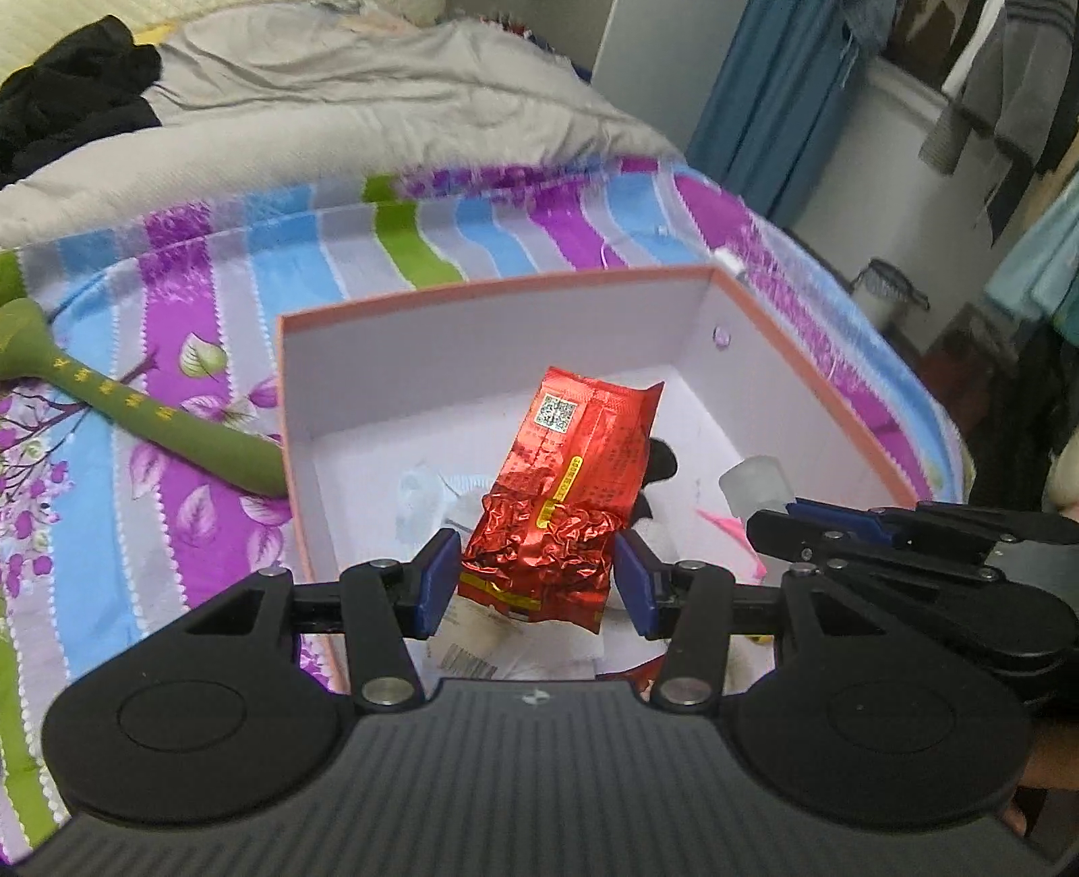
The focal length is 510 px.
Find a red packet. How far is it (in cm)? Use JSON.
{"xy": [537, 555], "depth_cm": 15.0}
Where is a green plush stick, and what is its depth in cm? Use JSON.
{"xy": [245, 461], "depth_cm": 30.0}
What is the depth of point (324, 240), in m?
0.47
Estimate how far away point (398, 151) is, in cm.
51.6
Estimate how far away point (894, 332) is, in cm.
172.9
